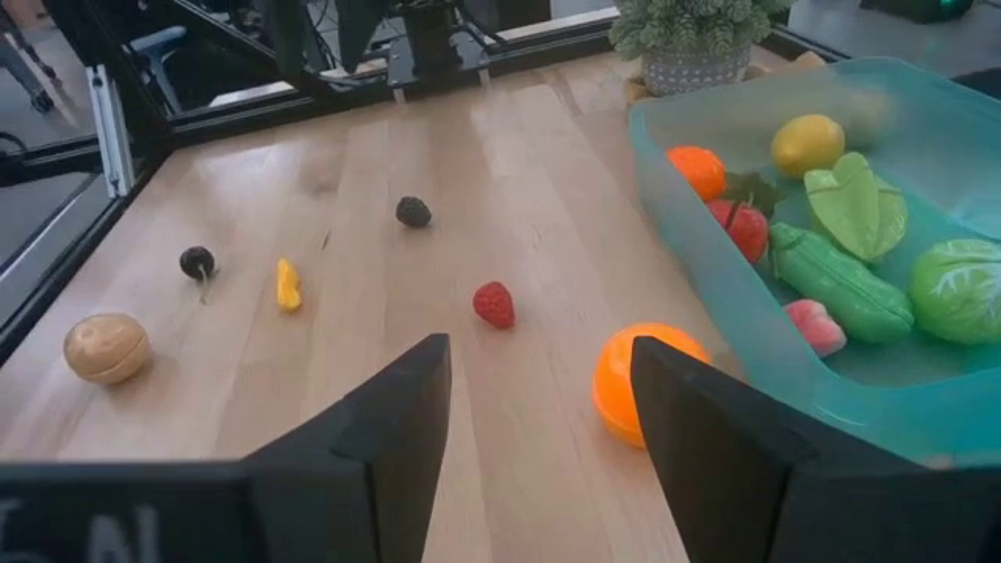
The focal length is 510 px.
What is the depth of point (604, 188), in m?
0.41
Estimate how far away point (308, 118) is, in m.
0.63
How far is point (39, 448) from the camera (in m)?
0.29
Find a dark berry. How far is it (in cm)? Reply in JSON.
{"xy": [412, 210], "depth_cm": 39.2}
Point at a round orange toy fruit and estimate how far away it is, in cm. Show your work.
Position in the image: (696, 163)
Edge pixels: (683, 146), (722, 193)
Span in the image = sqrt((722 - 683)^2 + (193 - 146)^2) = 61 px
Real span ≈ 4.3 cm
Distance = focal length * real span / span in the image = 510 * 4.3 / 61 = 36.0 cm
